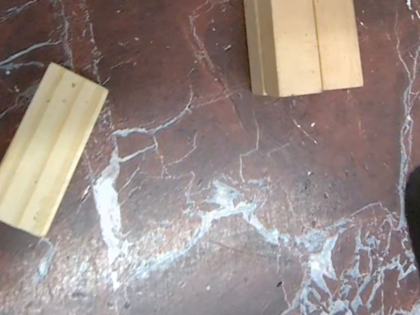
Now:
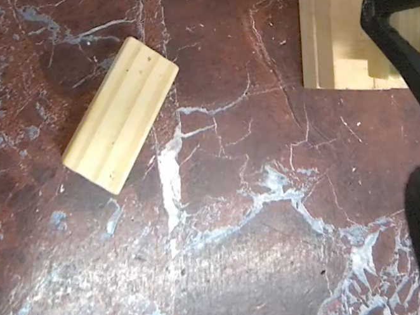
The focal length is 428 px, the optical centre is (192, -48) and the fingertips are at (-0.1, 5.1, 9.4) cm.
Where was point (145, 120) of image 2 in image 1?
[72, 151]
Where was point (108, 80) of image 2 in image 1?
[28, 113]
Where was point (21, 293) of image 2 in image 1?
out of view
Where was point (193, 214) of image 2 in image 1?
[136, 242]
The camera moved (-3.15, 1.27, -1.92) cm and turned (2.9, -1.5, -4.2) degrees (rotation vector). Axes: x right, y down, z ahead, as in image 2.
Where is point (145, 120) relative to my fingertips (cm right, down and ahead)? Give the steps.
In image 1: (72, 151)
Lens distortion: small
Without the rotation = (72, 151) rotated by (-2.9, 1.5, 4.2) degrees = (66, 167)
Disparity in x = 66 - 145 = -79 px
Pixels from centre = 66 - 192 = -126 px
Depth = (focal length * move right - pixels from centre * move ahead) / disparity = (428 * (-3.15) - (-126) * (-1.92)) / (-79) = (-1348.2 - 241.92) / (-79) = -1590.12 / (-79) = 20.1 cm
Right of the camera ~ -2.2 cm
Down from the camera ~ 7.4 cm
From the fingertips = (right, down, depth) - fingertips = (-2.2, 7.4, 20.1) - (-0.1, 5.1, 9.4) = (-2.1, 2.3, 10.7) cm
If I closed now, would that point be between the fingertips? no
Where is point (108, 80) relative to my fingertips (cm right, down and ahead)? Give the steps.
In image 1: (28, 113)
Lens distortion: small
Without the rotation = (28, 113) rotated by (-2.9, 1.5, 4.2) degrees = (25, 124)
Disparity in x = 25 - 108 = -83 px
Pixels from centre = 25 - 192 = -167 px
Depth = (focal length * move right - pixels from centre * move ahead) / disparity = (428 * (-3.15) - (-167) * (-1.92)) / (-83) = (-1348.2 - 320.64) / (-83) = -1668.84 / (-83) = 20.1 cm
Right of the camera ~ -4.0 cm
Down from the camera ~ 5.6 cm
From the fingertips = (right, down, depth) - fingertips = (-4.0, 5.6, 20.1) - (-0.1, 5.1, 9.4) = (-3.9, 0.5, 10.7) cm
If I closed now, would that point be between the fingertips? no
